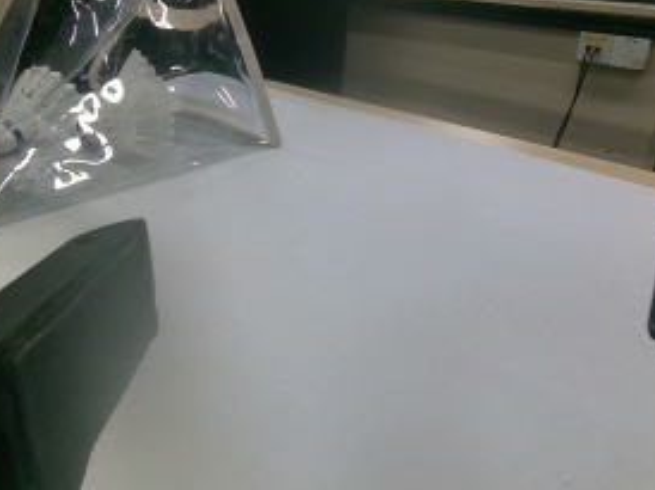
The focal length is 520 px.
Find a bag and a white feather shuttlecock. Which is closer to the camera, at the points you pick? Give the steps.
Bag: pixel (75, 5), depth: about 32.3 cm
White feather shuttlecock: pixel (130, 125), depth: about 37.9 cm
Comparison: 32.3 < 37.9
Closer to the camera: bag
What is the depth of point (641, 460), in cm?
17.7
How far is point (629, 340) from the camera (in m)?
0.236
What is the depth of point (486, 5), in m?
1.386
